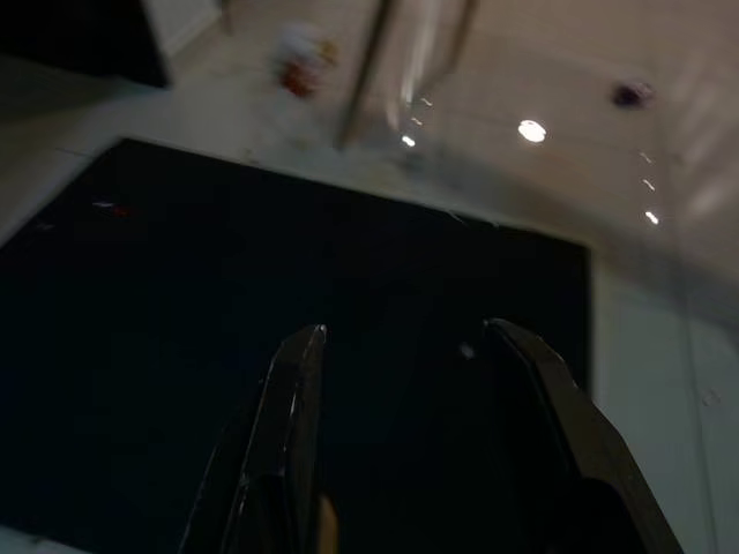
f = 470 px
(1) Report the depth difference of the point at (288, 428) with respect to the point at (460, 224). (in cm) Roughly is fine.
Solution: -95
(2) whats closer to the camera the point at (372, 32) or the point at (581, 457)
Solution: point at (581, 457)
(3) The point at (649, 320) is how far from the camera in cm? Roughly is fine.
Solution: 91
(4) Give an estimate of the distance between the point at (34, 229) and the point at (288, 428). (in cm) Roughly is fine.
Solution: 109
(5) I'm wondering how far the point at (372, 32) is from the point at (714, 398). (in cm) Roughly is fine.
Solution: 94
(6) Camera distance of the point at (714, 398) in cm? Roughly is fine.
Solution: 83
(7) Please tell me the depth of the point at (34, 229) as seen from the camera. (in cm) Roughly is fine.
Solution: 94
